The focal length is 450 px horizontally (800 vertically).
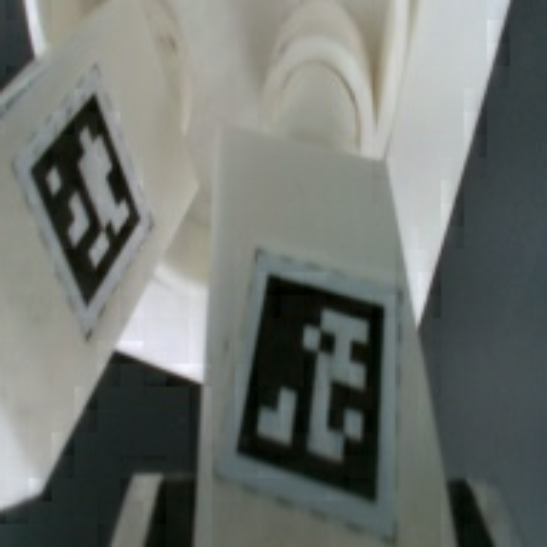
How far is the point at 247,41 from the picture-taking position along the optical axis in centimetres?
14.2

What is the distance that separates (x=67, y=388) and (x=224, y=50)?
78 mm

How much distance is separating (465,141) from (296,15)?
0.052 metres

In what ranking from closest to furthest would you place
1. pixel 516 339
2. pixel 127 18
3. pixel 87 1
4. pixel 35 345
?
1. pixel 35 345
2. pixel 127 18
3. pixel 87 1
4. pixel 516 339

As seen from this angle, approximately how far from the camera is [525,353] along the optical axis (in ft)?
0.568

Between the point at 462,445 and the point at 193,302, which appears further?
the point at 462,445

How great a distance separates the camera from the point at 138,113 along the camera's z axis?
0.116 meters

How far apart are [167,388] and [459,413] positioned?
0.413ft

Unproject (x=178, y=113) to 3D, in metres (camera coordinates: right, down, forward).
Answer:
(-0.029, -0.027, 0.137)

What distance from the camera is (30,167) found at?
93mm

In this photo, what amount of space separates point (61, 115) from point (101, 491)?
0.160 metres

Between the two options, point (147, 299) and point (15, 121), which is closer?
point (15, 121)

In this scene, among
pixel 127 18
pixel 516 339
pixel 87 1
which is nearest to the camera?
pixel 127 18

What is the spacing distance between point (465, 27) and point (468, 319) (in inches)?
3.11

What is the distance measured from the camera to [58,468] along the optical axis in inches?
9.11

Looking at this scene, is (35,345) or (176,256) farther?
(176,256)

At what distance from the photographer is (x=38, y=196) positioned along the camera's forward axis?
0.094 meters

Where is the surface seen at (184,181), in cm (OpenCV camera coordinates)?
(-2.4, -1.4, 12.4)

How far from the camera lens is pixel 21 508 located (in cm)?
24.6

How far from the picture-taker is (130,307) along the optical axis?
10.7cm

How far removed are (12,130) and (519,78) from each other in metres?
0.140

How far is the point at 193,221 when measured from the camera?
0.520 feet

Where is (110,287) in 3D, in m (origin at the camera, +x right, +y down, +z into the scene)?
(-0.037, 0.002, 0.103)
